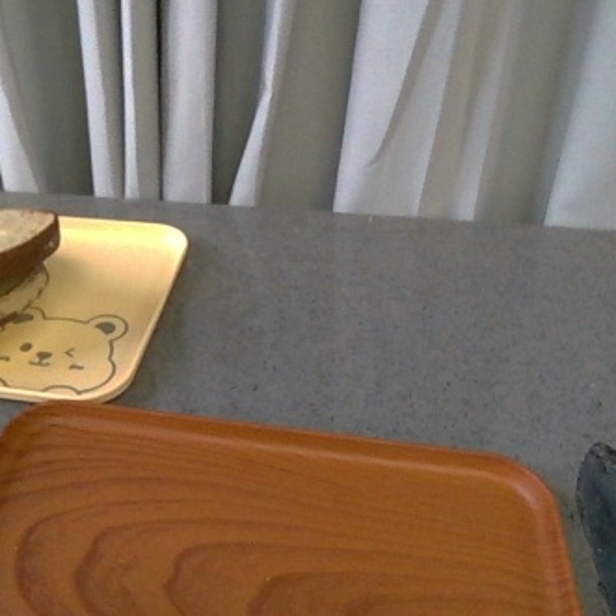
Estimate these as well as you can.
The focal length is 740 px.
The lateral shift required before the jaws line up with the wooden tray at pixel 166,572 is 3 centimeters left.
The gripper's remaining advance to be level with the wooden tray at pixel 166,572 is 17 centimeters.
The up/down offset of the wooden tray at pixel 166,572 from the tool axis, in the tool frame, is 23 centimeters down.
